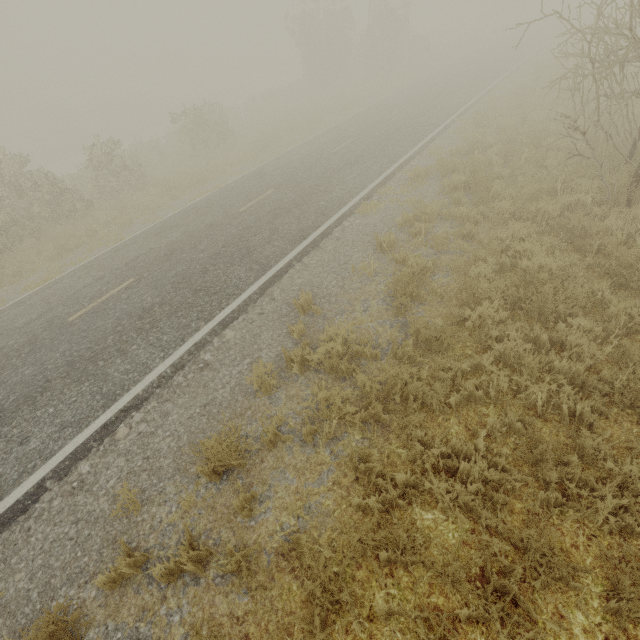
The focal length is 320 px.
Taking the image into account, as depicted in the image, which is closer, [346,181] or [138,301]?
[138,301]

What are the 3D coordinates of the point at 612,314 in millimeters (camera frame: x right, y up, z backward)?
(4092, 77, -4477)

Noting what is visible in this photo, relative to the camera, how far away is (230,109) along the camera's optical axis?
29.5 meters

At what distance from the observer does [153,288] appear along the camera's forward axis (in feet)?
25.7

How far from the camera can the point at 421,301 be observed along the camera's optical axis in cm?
586

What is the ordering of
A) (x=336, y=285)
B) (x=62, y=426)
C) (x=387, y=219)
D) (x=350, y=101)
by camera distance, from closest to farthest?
(x=62, y=426) < (x=336, y=285) < (x=387, y=219) < (x=350, y=101)

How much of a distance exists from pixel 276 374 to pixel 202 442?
1553mm

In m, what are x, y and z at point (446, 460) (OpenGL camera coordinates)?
(1.40, -1.56, -3.55)

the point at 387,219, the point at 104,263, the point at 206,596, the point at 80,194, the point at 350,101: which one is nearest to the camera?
the point at 206,596

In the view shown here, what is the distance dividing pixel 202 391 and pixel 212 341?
1.18 metres

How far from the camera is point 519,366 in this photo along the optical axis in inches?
175

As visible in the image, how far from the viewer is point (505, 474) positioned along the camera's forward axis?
10.5 ft

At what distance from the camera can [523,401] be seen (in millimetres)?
4191

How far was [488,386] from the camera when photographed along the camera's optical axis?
4227 millimetres

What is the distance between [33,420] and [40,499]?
1519 mm

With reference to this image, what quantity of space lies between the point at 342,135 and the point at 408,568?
57.2 feet

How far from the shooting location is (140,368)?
5773 millimetres

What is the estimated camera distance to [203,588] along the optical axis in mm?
3242

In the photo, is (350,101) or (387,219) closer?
(387,219)

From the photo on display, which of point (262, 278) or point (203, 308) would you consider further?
point (262, 278)

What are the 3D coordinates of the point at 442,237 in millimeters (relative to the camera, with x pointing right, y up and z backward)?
(2683, 1807, -7008)
